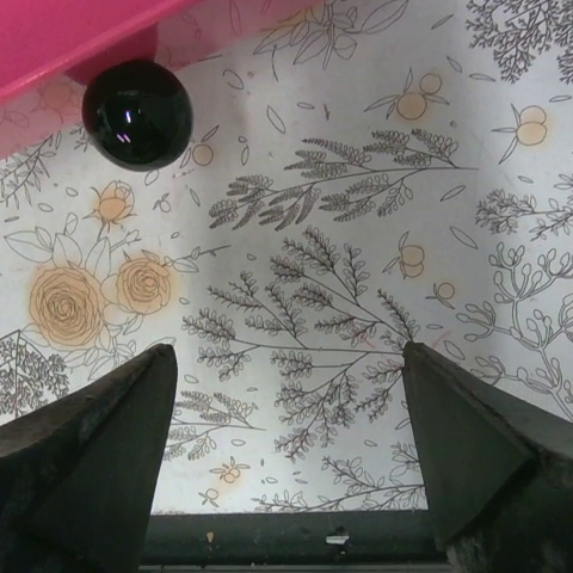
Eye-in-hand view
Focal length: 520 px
The round black knob at (136, 106) closer than 3.6 cm to the fingertips? Write 1 for yes and 0 for no.
0
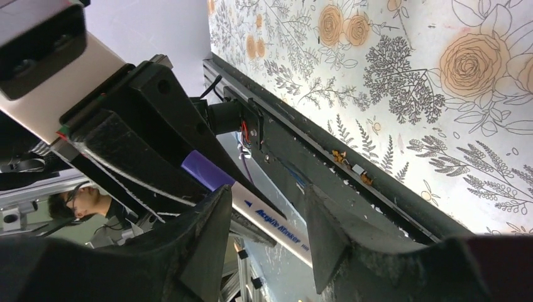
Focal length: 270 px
The marker at (197, 165) closer than 3 cm to the fingertips? Write 1 for yes and 0 for no.
0
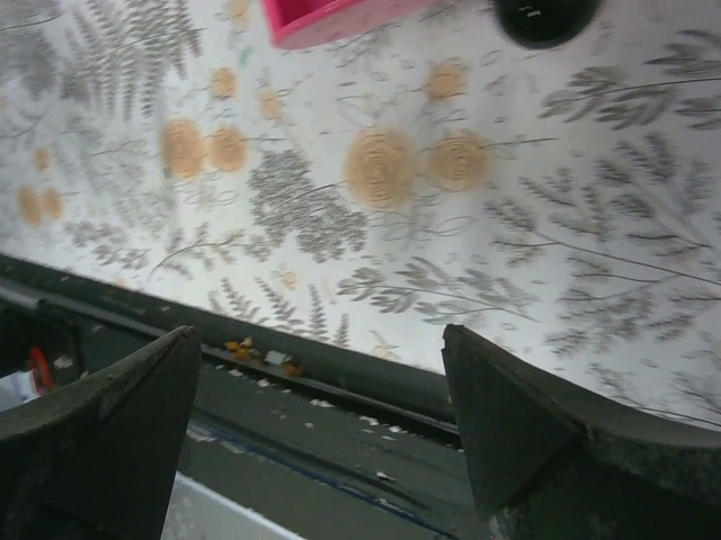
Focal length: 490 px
The round black knob at (542, 23) closer than 7 cm to the fingertips? Write 1 for yes and 0 for no.
0
